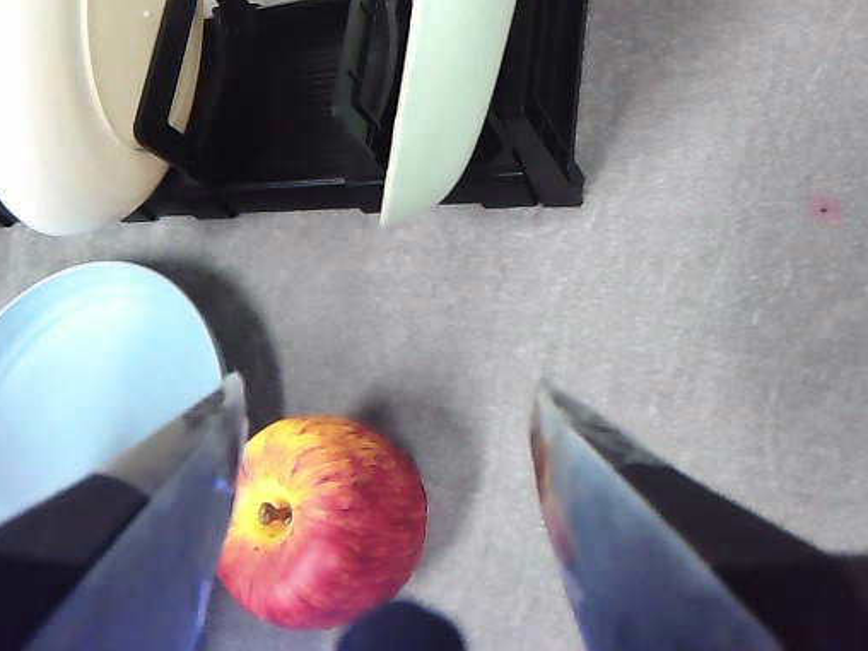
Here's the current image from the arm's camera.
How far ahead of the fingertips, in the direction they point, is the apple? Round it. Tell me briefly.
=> Roughly 8 cm ahead of the tips.
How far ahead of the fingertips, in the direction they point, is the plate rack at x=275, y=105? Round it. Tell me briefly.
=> Roughly 28 cm ahead of the tips.
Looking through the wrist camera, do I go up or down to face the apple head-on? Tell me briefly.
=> Down, in the camera frame.
